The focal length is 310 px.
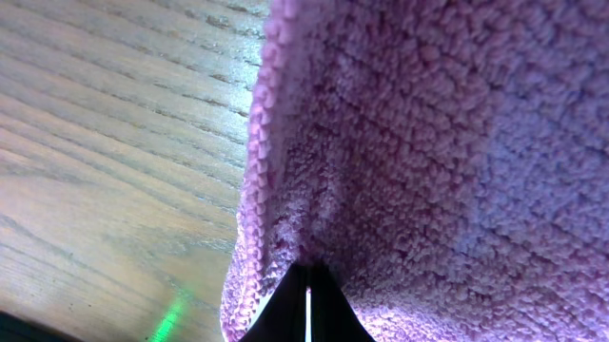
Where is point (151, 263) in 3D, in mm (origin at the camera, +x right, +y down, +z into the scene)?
(-63, 37, 125)

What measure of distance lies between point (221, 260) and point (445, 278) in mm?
72

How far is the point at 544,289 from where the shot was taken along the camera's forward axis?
71mm

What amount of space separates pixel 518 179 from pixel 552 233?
0.016 metres

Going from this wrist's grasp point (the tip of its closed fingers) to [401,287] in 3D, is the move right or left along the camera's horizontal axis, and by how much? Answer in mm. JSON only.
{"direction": "right", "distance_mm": 27}

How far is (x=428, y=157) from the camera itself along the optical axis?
6.2 cm

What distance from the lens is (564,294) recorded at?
6.9cm

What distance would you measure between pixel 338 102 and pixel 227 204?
4.6cm

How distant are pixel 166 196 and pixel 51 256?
10.3 centimetres

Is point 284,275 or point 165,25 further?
point 284,275

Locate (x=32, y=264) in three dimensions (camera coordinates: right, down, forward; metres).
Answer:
(-0.146, 0.050, 0.163)

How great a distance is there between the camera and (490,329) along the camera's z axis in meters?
0.084

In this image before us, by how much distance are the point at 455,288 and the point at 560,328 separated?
2.7cm

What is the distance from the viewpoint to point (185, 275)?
0.123m

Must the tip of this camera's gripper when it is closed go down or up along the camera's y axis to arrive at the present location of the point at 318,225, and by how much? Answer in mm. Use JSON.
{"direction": "up", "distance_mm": 19}

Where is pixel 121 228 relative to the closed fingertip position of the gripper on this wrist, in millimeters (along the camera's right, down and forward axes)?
(-68, -12, 19)

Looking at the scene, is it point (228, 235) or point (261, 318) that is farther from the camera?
point (228, 235)

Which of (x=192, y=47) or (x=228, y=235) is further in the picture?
(x=228, y=235)

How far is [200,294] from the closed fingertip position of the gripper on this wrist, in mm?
58

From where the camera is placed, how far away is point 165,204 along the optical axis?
0.097 m

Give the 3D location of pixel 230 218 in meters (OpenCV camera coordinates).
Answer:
(-0.023, 0.014, 0.092)

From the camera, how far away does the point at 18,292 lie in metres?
0.201

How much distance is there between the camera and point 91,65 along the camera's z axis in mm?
72

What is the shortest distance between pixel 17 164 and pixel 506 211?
0.149 m

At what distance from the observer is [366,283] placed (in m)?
0.087
